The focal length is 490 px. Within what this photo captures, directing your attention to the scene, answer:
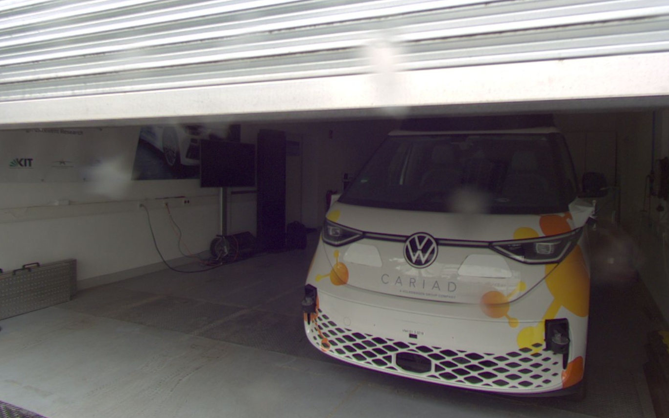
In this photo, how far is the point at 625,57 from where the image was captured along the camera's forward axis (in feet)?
4.21

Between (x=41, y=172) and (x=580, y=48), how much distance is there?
5624 mm

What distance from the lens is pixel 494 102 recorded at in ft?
4.71

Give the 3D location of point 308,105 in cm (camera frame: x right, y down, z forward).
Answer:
(-10, -38, 184)

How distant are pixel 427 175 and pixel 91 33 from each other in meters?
3.69

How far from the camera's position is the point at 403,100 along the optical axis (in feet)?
5.48

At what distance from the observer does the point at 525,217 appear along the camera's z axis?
2918 mm

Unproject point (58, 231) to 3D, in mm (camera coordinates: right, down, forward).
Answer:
(-3101, 235, 5587)

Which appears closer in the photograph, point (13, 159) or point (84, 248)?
point (13, 159)

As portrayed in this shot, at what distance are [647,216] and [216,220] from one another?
5.98 metres

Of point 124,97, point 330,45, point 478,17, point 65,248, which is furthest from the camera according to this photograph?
point 65,248

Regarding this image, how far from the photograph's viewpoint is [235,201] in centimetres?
829

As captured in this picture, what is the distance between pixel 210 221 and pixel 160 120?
597 centimetres

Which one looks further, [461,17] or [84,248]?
[84,248]

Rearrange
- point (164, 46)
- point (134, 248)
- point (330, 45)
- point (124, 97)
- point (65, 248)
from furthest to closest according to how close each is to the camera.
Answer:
1. point (134, 248)
2. point (65, 248)
3. point (124, 97)
4. point (164, 46)
5. point (330, 45)

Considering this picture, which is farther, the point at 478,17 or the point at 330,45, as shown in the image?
the point at 330,45

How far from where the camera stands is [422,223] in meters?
3.06

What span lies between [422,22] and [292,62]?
1.92 feet

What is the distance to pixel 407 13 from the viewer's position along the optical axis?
1385 mm

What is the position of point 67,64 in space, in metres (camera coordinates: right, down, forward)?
(-1.20, -0.63, 2.19)

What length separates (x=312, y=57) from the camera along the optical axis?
1.77 metres

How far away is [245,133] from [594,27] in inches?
47.3

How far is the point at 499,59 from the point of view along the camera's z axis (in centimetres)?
131
